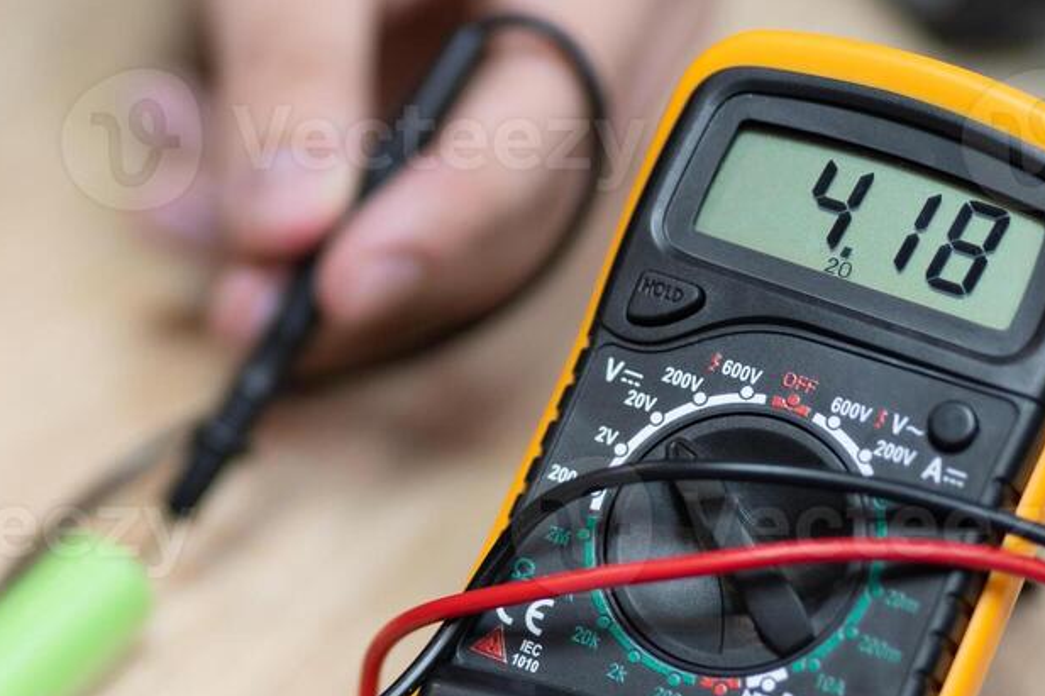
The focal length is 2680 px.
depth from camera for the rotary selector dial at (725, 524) 331 mm
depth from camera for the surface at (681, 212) 348 mm
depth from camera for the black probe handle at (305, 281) 397 mm
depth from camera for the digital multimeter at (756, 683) 325 mm
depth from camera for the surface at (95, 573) 370 mm
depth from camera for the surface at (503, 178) 396 mm
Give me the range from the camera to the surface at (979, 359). 329 mm
